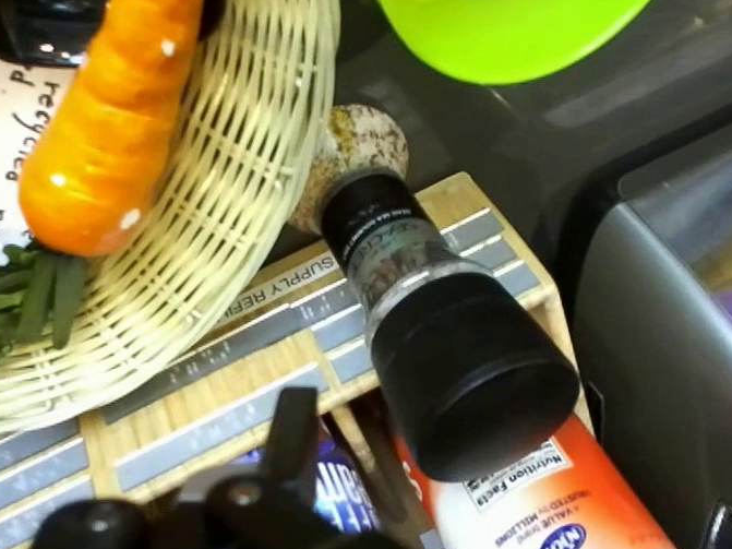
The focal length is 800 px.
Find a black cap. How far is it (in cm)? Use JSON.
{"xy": [470, 371], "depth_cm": 23.7}
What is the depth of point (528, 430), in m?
0.259
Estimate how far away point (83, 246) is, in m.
0.251
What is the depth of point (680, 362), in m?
0.355
